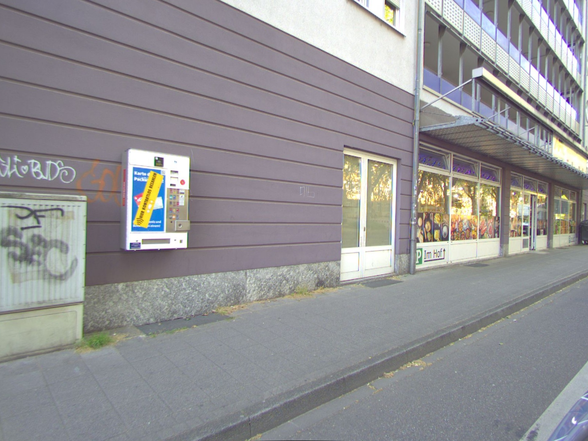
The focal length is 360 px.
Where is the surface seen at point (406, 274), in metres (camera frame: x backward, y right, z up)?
(-7.78, 2.41, -1.11)

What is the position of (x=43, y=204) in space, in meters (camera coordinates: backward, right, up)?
(-3.27, -2.22, 0.14)

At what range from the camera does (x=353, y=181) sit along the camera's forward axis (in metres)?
6.97

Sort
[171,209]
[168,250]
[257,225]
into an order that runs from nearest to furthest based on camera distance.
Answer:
[171,209] → [168,250] → [257,225]

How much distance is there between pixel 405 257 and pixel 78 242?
6414 millimetres

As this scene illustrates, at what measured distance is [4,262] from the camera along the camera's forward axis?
10.2 feet

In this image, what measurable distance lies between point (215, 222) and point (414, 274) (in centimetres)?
491

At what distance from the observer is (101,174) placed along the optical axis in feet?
12.7

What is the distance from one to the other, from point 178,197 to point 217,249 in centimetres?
96

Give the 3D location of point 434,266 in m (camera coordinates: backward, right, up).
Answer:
(-8.98, 3.47, -1.09)

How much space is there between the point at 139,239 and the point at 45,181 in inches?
39.1

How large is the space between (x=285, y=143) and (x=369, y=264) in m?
3.14

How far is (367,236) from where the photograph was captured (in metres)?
7.31

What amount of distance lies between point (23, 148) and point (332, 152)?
4.32m

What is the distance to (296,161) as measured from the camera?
5771 mm

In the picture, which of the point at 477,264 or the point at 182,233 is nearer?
the point at 182,233

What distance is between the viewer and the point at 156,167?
4.02 metres

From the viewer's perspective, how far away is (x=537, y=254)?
12870 mm

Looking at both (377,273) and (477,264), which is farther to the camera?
(477,264)

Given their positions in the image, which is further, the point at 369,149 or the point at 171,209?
the point at 369,149

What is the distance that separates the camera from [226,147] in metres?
4.88

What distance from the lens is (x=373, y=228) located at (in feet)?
24.4

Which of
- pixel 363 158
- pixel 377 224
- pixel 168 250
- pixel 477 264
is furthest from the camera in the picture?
pixel 477 264
